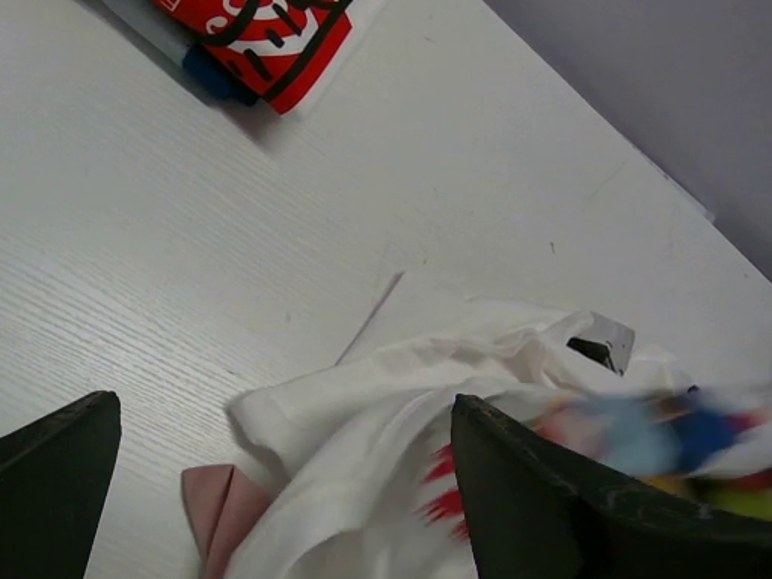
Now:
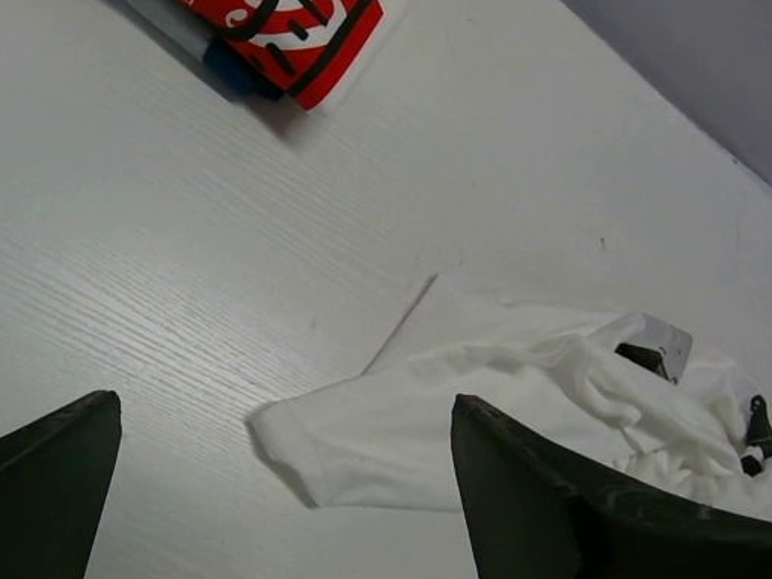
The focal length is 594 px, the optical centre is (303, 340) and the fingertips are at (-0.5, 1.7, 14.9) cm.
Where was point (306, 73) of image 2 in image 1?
[281, 79]
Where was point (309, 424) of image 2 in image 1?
[287, 411]
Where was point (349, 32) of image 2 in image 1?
[320, 43]
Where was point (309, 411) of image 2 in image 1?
[286, 399]
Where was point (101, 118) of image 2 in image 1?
[84, 117]
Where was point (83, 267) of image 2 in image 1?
[67, 258]
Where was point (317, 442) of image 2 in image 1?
[295, 428]
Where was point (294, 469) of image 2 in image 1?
[275, 454]
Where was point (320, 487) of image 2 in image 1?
[299, 471]
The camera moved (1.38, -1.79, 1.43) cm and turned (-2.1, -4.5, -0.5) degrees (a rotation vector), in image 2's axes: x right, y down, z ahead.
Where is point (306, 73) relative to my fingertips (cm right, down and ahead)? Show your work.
Same point in image 1: (281, 79)
Lens distortion: small
Without the rotation = (281, 79) rotated by (2.1, 4.5, 0.5) degrees = (330, 53)
Disparity in x = 330 - 306 = 24 px
Pixels from centre = 330 - 303 = 27 px
Depth = (focal length * move right - pixels from centre * move ahead) / disparity = (594 * 1.38 - 27 * 1.43) / 24 = (819.72 - 38.61) / 24 = 781.11 / 24 = 32.5 cm
Right of the camera = (x - centre x) * depth / focal length = (306 - 303) * 32.5 / 594 = 0.2 cm
Down from the camera = (y - centre y) * depth / focal length = (73 - 340) * 32.5 / 594 = -14.6 cm
Offset = (right, down, depth) - fingertips = (0.2, -14.6, 32.5) - (-0.5, 1.7, 14.9) = (0.7, -16.3, 17.6) cm
If I closed now, would that point be between the fingertips? no
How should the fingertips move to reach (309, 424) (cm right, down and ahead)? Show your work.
Same point in image 1: (287, 411)
Lens distortion: small
Without the rotation = (287, 411) rotated by (2.1, 4.5, 0.5) degrees = (333, 389)
Disparity in y = 389 - 424 = -35 px
Pixels from centre = 389 - 340 = 49 px
Depth = (focal length * move down - pixels from centre * move ahead) / disparity = (594 * (-1.79) - 49 * 1.43) / (-35) = (-1063.26 - 70.07) / (-35) = -1133.33 / (-35) = 32.4 cm
Right of the camera = (x - centre x) * depth / focal length = (309 - 303) * 32.4 / 594 = 0.3 cm
Down from the camera = (y - centre y) * depth / focal length = (424 - 340) * 32.4 / 594 = 4.6 cm
Offset = (right, down, depth) - fingertips = (0.3, 4.6, 32.4) - (-0.5, 1.7, 14.9) = (0.8, 2.9, 17.5) cm
If I closed now, would that point be between the fingertips? no
